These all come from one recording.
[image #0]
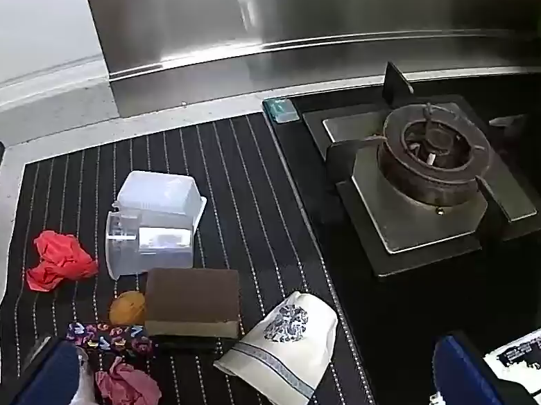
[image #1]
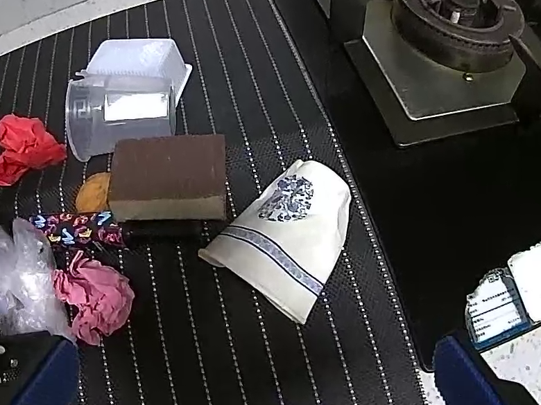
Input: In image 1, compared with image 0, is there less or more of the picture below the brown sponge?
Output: more
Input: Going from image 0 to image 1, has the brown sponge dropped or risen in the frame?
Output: risen
